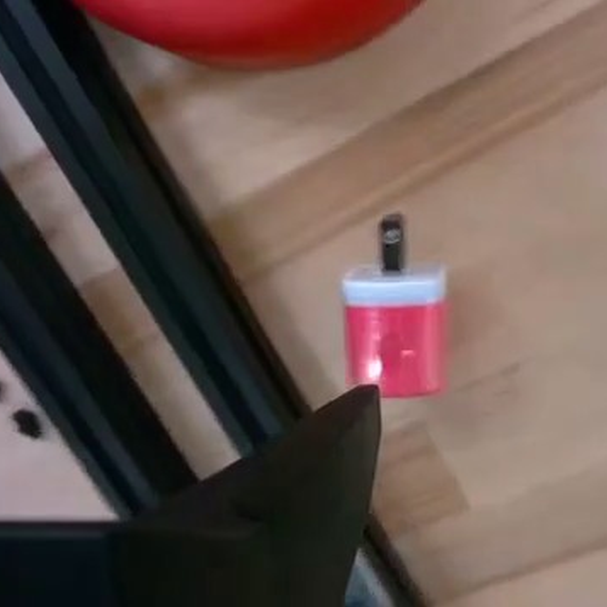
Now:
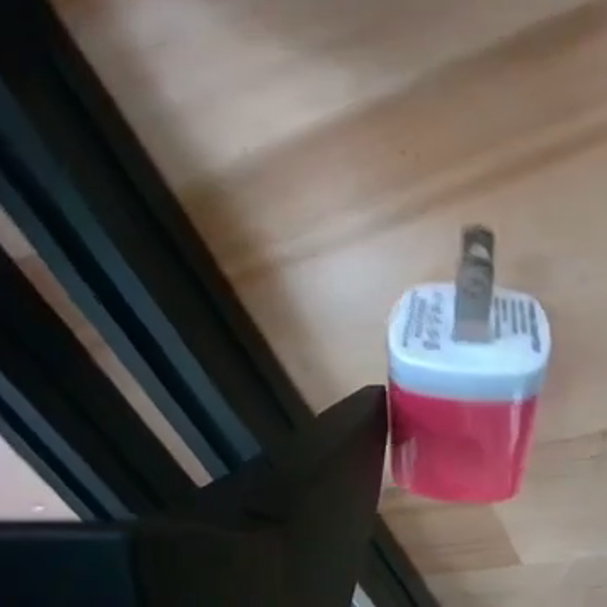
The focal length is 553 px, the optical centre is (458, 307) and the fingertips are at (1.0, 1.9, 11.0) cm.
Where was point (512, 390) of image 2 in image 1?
[426, 296]
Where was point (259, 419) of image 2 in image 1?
[272, 393]
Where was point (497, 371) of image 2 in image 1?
[413, 284]
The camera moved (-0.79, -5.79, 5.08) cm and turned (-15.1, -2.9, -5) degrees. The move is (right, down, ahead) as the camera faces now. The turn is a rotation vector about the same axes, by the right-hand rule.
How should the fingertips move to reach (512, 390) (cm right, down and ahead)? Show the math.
Same point in image 1: (426, 296)
Lens distortion: small
Corrected for the turn = (426, 296) rotated by (15.1, 2.9, 5) degrees = (461, 145)
Shift in y = 145 - 390 = -245 px
Pixels from centre = 145 - 307 = -162 px
Depth = (focal length * move down - pixels from centre * move ahead) / shift = (553 * (-5.79) - (-162) * 5.08) / (-245) = (-3201.87 - (-822.96)) / (-245) = -2378.91 / (-245) = 9.7 cm
Right of the camera = (x - centre x) * depth / focal length = (512 - 458) * 9.7 / 553 = 0.9 cm
Down from the camera = (y - centre y) * depth / focal length = (390 - 307) * 9.7 / 553 = 1.5 cm
Offset = (right, down, depth) - fingertips = (0.9, 1.5, 9.7) - (1.0, 1.9, 11.0) = (-0.1, -0.4, -1.3) cm
Would closing now pinch that exact spot? yes
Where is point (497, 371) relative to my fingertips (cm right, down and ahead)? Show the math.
Same point in image 1: (413, 284)
Lens distortion: small
Corrected for the turn = (413, 284) rotated by (15.1, 2.9, 5) degrees = (449, 130)
Shift in y = 130 - 371 = -241 px
Pixels from centre = 130 - 307 = -177 px
Depth = (focal length * move down - pixels from centre * move ahead) / shift = (553 * (-5.79) - (-177) * 5.08) / (-241) = (-3201.87 - (-899.16)) / (-241) = -2302.71 / (-241) = 9.6 cm
Right of the camera = (x - centre x) * depth / focal length = (497 - 458) * 9.6 / 553 = 0.7 cm
Down from the camera = (y - centre y) * depth / focal length = (371 - 307) * 9.6 / 553 = 1.1 cm
Offset = (right, down, depth) - fingertips = (0.7, 1.1, 9.6) - (1.0, 1.9, 11.0) = (-0.3, -0.8, -1.4) cm
Would closing now pinch that exact spot? maybe
